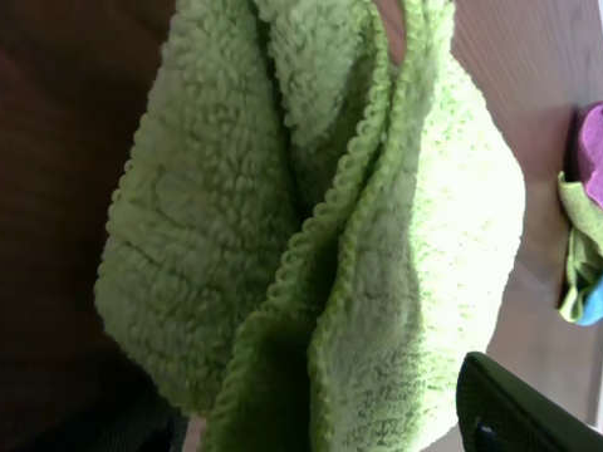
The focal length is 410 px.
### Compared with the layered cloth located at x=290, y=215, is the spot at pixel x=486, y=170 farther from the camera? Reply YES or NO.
YES

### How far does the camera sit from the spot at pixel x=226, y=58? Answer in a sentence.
Measured from the camera, the spot at pixel x=226, y=58 is 6.3cm away.

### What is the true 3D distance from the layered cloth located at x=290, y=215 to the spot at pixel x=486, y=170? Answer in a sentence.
The direct distance between the layered cloth located at x=290, y=215 and the spot at pixel x=486, y=170 works out to 6.7cm.

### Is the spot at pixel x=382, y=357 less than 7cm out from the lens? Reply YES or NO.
NO

